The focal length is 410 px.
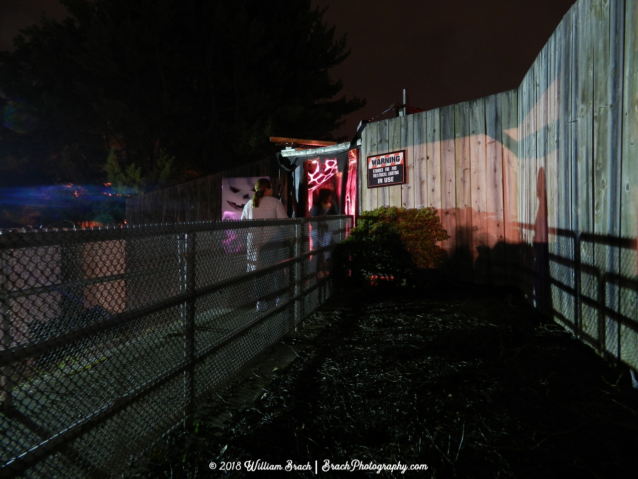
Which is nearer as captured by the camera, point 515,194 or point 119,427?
point 119,427

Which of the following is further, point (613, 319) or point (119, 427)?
point (613, 319)

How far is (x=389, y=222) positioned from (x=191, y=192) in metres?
9.93

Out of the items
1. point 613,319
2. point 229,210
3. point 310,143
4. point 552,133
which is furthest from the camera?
point 229,210

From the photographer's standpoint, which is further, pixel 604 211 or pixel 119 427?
pixel 604 211

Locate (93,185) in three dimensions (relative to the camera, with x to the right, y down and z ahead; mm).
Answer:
(-11115, -2665, 20094)

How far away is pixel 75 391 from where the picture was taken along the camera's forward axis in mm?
1827

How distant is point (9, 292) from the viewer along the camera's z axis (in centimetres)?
152

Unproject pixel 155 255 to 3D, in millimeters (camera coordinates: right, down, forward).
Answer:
(-938, 93, 2342)

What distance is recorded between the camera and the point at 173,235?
8.21ft

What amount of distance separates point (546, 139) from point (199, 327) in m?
4.33

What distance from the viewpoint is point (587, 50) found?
11.8ft

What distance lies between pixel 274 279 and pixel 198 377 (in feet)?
5.16

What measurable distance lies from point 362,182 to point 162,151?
1213cm

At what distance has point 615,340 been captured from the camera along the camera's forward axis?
3152 mm

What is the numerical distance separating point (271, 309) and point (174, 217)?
493 inches

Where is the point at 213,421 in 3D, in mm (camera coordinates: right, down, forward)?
(-678, 1166, 2609)

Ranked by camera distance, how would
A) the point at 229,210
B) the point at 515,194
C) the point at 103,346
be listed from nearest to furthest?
the point at 103,346, the point at 515,194, the point at 229,210

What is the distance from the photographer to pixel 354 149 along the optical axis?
896cm

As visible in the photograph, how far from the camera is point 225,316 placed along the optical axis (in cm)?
315

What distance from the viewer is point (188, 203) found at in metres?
15.0

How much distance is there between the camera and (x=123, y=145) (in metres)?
20.9

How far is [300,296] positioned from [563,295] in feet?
9.28
